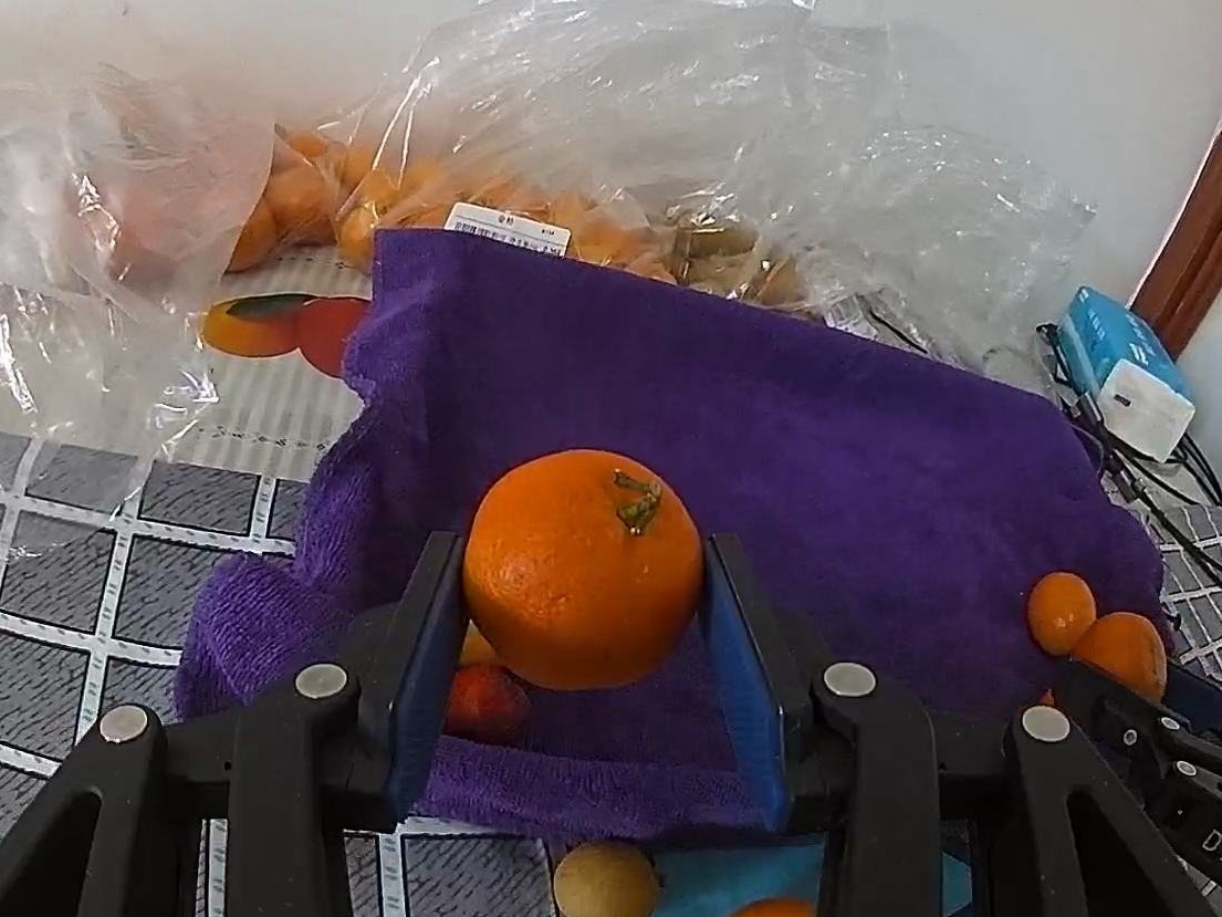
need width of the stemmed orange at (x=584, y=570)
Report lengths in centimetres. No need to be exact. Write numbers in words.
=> Four centimetres
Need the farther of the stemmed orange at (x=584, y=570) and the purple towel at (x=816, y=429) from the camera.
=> The purple towel
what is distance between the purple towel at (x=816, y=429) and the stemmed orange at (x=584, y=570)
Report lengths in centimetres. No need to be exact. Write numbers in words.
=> Twenty-two centimetres
